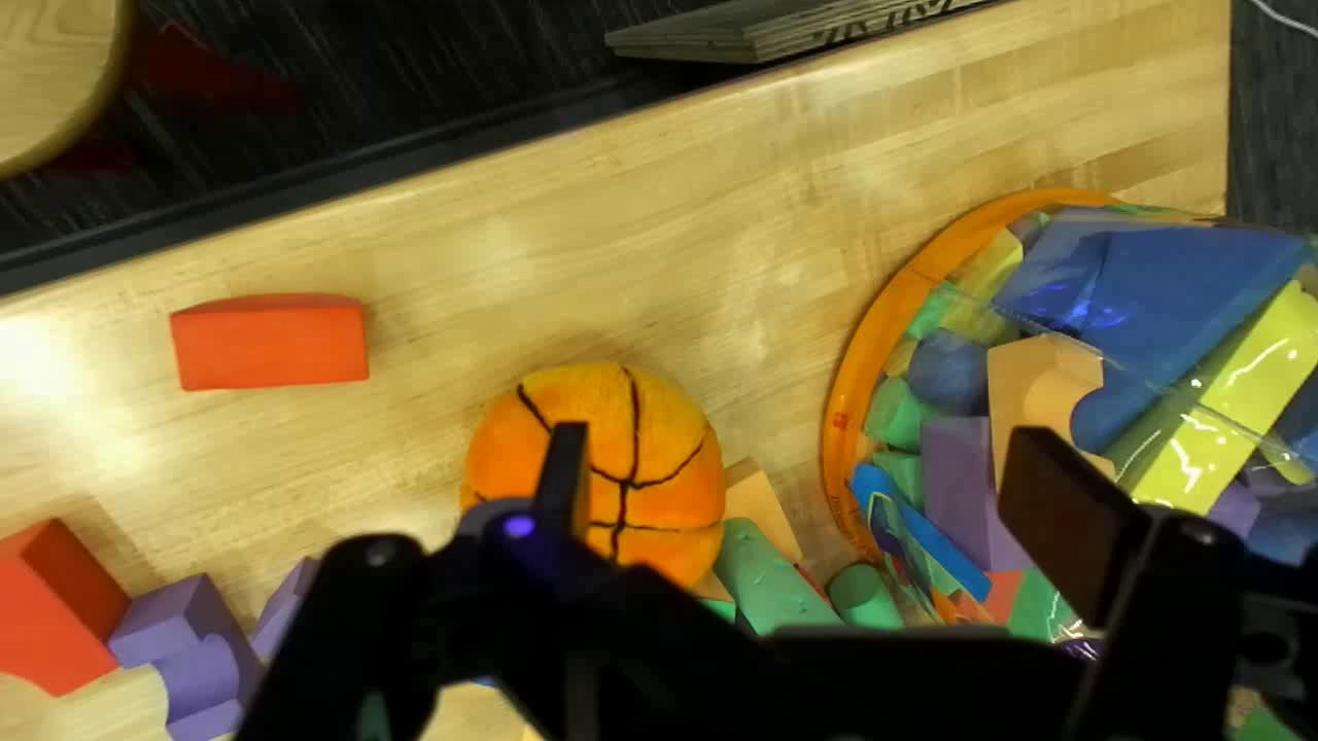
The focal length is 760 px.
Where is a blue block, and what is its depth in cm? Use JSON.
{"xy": [949, 361], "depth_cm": 40.9}
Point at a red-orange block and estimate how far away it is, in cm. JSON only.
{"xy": [62, 598], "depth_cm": 35.8}
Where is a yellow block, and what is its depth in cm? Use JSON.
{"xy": [1182, 449], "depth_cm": 36.7}
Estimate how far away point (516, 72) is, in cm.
127.0
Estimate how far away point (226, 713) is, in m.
0.398
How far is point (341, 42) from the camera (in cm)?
118.9
